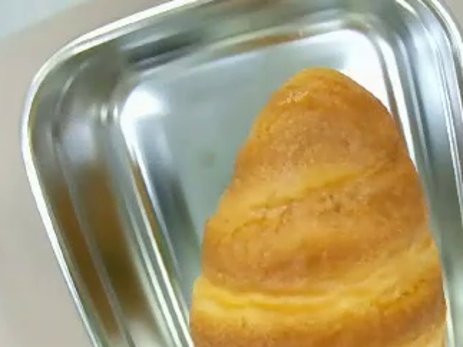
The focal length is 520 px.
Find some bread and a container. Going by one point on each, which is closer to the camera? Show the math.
Bread: pixel (317, 317), depth ≈ 9.7 cm
Container: pixel (96, 159), depth ≈ 17.2 cm
Comparison: 9.7 < 17.2
Closer: bread
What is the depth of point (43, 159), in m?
0.14
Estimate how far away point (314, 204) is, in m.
0.10
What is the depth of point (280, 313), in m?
0.10
